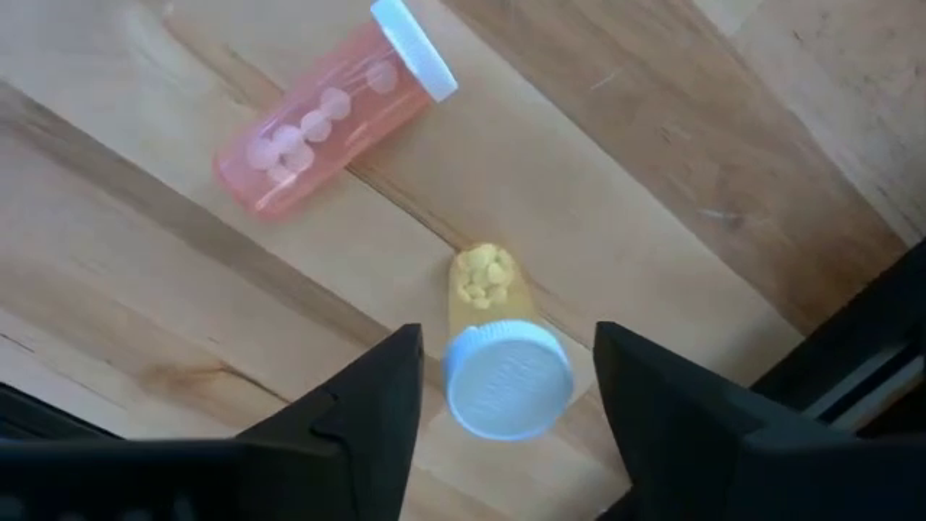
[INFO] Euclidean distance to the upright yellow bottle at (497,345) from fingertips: 1.4cm.
